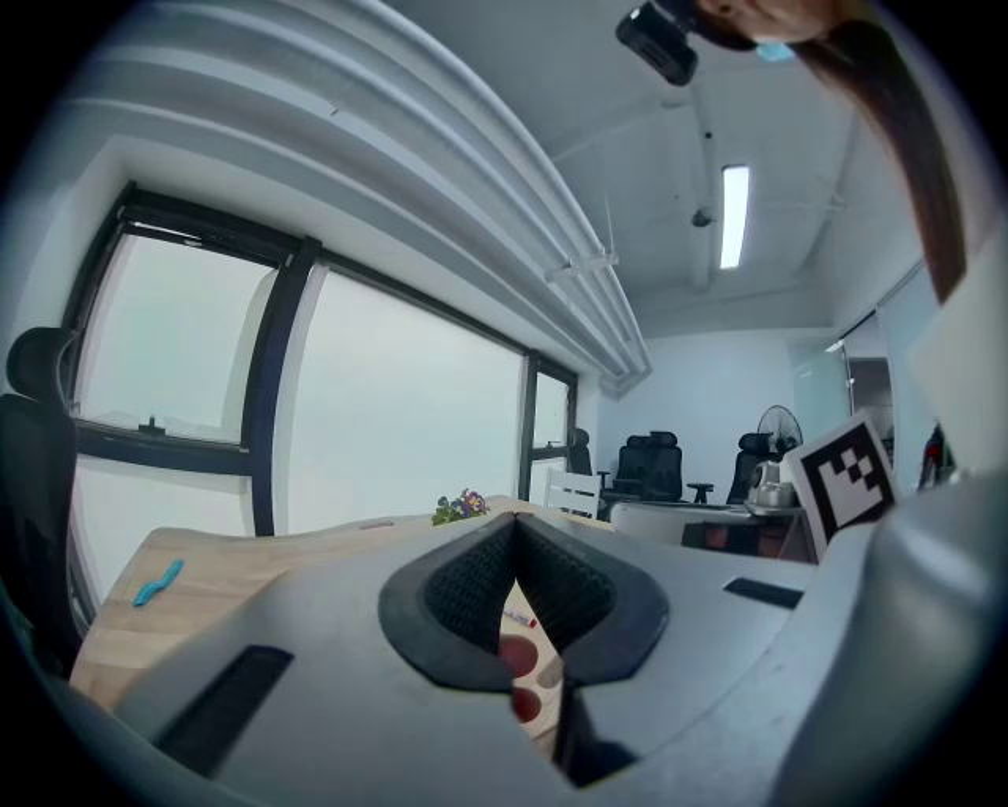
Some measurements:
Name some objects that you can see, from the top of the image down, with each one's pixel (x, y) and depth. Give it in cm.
black office chair: [578, 457], 175.7 cm
black office chair: [635, 464], 248.6 cm
black office chair: [663, 483], 208.1 cm
white chair: [574, 492], 142.1 cm
potted plant: [470, 503], 69.3 cm

